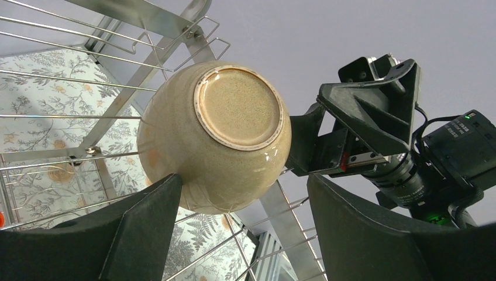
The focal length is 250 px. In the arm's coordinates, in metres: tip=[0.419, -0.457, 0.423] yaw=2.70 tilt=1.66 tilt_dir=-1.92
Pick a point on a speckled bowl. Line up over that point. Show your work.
Speckled bowl: at (214, 131)
Going straight down, the gripper lands at: (245, 174)
Error right in the picture ≈ -0.031 m
Error up in the picture ≈ 0.011 m
Picture right, in the arm's axes = (cos(yaw), sin(yaw)) = (cos(2.70), sin(2.70)) = (-0.904, 0.427)
Picture up, in the arm's axes = (-sin(yaw), cos(yaw)) = (-0.427, -0.904)
Move = error right · picture right + error up · picture up = -0.031 · (-0.904, 0.427) + 0.011 · (-0.427, -0.904) = (0.023, -0.023) m
Goal = tip + move = (0.419, -0.457) + (0.023, -0.023) = (0.442, -0.480) m
Length of the move = √(0.023² + (-0.023)²) = 0.033 m
Lined up already (within 0.02 m)? 0.033 ≥ 0.02, so no
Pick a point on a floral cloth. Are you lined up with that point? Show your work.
Floral cloth: at (48, 189)
Going straight down, the gripper lands at: (245, 174)
Error right in the picture ≈ -0.061 m
Error up in the picture ≈ 0.156 m (as if seen from straight overhead; perspective puts the point's pixel below the landing spot)
Picture right, in the arm's axes = (cos(yaw), sin(yaw)) = (cos(2.70), sin(2.70)) = (-0.904, 0.427)
Picture up, in the arm's axes = (-sin(yaw), cos(yaw)) = (-0.427, -0.904)
Move = error right · picture right + error up · picture up = -0.061 · (-0.904, 0.427) + 0.156 · (-0.427, -0.904) = (-0.011, -0.167) m
Goal = tip + move = (0.419, -0.457) + (-0.011, -0.167) = (0.408, -0.624) m
Length of the move = √((-0.011)² + (-0.167)²) = 0.167 m
Lined up (within 0.02 m)? 0.167 ≥ 0.02, so no
